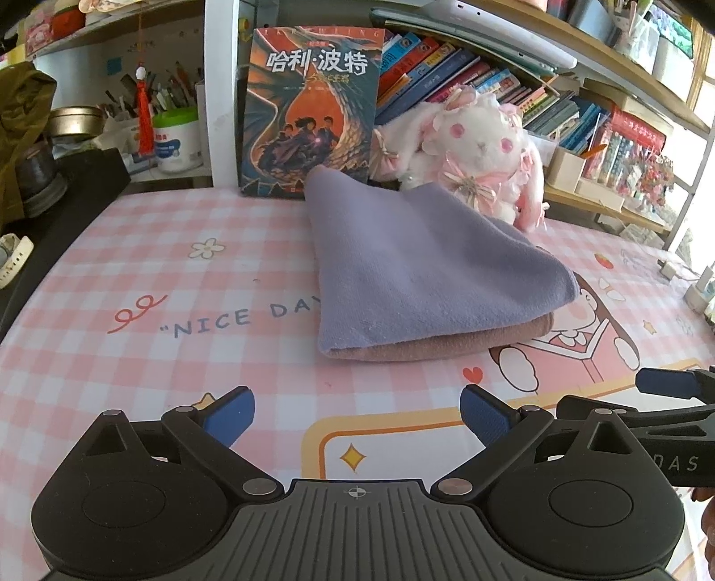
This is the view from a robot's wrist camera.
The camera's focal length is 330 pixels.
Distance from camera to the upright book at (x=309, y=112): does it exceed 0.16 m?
Yes

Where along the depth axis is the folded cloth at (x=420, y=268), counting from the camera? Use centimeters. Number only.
23.2

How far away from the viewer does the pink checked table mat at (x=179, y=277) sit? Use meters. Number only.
0.279

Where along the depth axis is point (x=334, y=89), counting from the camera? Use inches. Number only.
12.7

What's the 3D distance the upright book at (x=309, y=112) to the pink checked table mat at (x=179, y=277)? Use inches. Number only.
9.3

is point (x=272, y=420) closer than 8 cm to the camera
No

